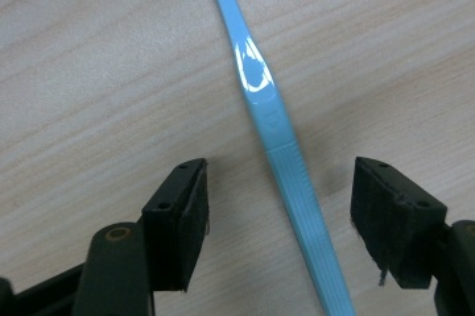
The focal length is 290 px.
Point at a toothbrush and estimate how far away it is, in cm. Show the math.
Position in the image: (267, 108)
Edge pixels: (269, 164), (300, 152)
Apparent span = √((300 - 269)² + (164 - 152)²) = 33 px
Actual span ≈ 1.3 cm
Distance = focal length × actual span / apparent span = 290 × 1.3 / 33 = 11.4 cm
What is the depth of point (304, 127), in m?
0.113
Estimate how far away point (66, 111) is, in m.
0.103
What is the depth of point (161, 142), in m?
0.109
